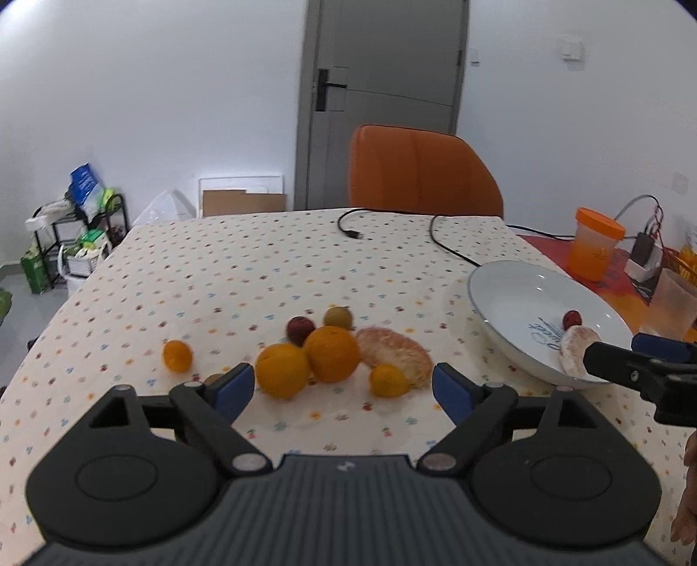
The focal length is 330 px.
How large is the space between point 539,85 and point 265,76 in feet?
4.187

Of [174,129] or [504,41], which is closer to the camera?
[504,41]

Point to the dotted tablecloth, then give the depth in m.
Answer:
[217,270], 0.362 m

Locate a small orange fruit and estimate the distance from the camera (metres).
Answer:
(387, 380), 0.221 metres

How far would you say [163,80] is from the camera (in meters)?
1.216

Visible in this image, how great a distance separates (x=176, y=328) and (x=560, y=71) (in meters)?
1.396

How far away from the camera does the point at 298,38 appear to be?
1.253m

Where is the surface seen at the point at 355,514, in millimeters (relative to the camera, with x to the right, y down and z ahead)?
(1, 38, 45)

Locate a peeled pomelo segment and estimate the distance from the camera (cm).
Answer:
(394, 350), 25.0 cm

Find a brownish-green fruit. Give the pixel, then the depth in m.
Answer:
(339, 316), 0.277 m

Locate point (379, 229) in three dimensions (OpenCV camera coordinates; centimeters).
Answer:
(5.1, -9.6, 50.2)

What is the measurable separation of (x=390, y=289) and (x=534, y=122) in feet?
3.956

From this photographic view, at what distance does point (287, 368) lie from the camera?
20.7 centimetres

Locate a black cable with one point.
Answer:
(465, 258)

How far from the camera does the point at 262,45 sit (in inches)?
49.01

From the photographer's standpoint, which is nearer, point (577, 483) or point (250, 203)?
point (577, 483)

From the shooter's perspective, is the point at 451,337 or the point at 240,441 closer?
the point at 240,441

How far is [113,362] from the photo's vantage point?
0.219 m

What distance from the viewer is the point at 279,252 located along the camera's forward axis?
41.3cm

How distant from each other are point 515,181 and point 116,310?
145.2 cm

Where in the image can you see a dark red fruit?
[300, 328]

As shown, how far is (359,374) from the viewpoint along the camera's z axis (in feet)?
0.809

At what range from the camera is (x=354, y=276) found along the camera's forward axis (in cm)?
37.3
